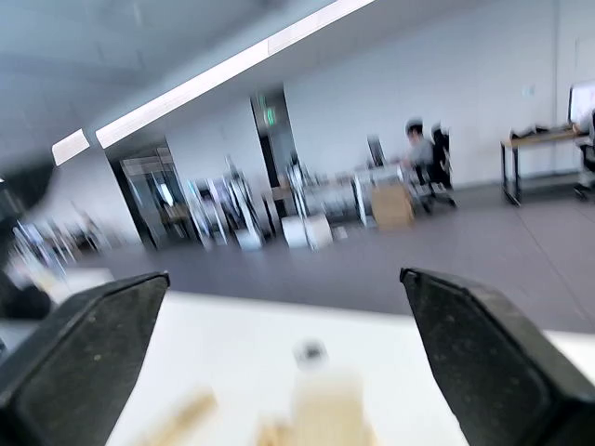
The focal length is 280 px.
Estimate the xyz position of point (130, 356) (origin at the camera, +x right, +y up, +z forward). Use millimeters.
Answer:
(-45, -30, 77)

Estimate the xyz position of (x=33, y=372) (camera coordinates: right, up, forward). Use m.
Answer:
(-0.045, -0.022, 0.048)

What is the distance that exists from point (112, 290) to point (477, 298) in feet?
0.292

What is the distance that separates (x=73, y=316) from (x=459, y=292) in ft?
0.290

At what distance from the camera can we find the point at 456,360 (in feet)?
0.232

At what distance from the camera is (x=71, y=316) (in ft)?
0.200

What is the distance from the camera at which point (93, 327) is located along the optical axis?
6.4cm

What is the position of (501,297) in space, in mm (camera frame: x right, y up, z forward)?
(48, -12, 65)

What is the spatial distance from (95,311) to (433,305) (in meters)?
0.087

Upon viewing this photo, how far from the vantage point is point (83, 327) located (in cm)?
6.1

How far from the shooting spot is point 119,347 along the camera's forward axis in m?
0.072

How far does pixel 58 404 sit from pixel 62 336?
0.49 inches

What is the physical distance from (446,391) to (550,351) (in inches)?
1.26

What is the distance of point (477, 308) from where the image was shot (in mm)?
63

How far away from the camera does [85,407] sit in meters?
0.060

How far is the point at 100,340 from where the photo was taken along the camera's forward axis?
0.216 feet

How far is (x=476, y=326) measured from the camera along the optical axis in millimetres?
63
